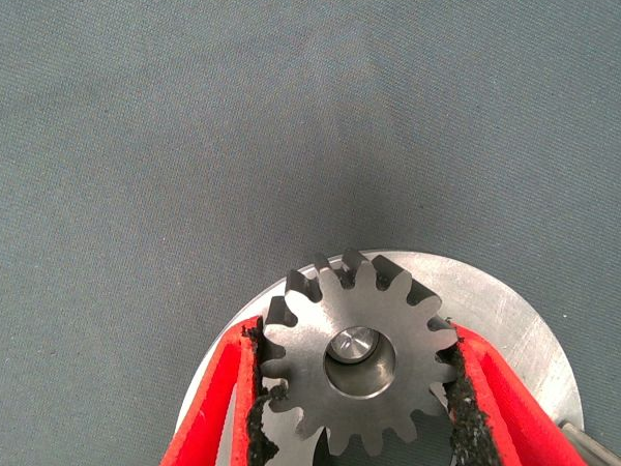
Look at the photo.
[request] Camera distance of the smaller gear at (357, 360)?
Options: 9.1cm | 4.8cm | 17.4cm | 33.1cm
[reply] 9.1cm
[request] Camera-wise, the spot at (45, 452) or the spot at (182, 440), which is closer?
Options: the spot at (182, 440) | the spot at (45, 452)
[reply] the spot at (182, 440)
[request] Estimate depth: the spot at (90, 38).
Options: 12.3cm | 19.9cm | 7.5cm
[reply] 12.3cm
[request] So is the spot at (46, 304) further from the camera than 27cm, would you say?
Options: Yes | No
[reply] No
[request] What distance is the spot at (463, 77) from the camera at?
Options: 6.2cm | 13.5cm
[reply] 13.5cm
